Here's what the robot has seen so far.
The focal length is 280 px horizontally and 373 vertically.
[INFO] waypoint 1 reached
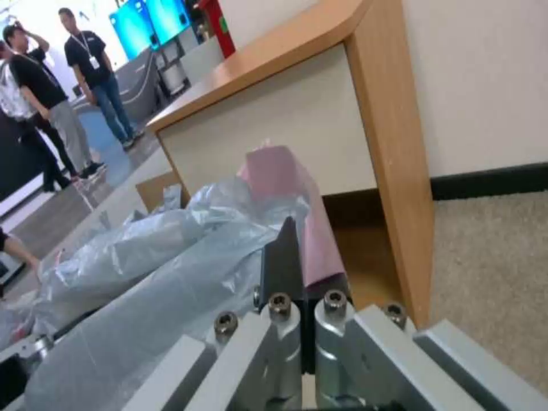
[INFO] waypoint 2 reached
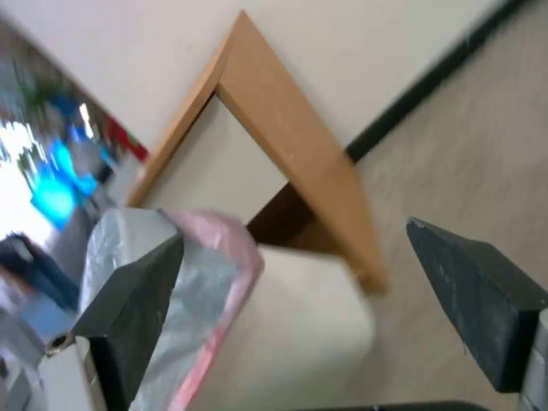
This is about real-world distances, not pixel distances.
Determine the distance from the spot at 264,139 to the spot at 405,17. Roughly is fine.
488 millimeters
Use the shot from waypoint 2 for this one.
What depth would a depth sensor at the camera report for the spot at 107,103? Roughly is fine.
756 millimeters
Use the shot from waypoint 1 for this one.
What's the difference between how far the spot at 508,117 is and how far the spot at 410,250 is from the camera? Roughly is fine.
118 millimeters
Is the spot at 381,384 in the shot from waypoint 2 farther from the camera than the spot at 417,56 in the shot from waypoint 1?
no
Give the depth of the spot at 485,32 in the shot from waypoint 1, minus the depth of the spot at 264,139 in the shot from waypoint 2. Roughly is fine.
118 millimeters
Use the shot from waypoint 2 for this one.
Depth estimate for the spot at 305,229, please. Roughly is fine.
745 millimeters
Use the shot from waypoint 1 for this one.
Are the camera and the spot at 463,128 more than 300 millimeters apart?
yes
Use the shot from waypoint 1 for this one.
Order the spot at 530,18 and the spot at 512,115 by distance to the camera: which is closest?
the spot at 530,18
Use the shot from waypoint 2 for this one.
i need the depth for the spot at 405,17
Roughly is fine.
664 millimeters
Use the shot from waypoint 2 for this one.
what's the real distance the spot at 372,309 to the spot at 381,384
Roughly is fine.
113 millimeters
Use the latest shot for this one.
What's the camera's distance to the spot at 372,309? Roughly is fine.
579 millimeters
